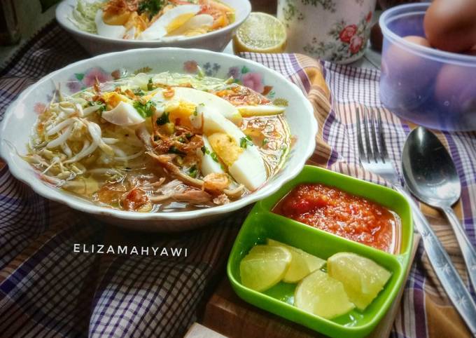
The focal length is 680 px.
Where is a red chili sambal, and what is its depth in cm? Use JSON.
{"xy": [343, 214], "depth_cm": 39.3}
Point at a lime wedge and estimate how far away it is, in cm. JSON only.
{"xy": [358, 277], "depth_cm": 35.3}
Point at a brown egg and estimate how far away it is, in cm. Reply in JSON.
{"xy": [407, 74], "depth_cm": 51.4}
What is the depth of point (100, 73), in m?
0.448
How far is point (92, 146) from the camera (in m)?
0.383
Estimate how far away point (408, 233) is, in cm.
38.2
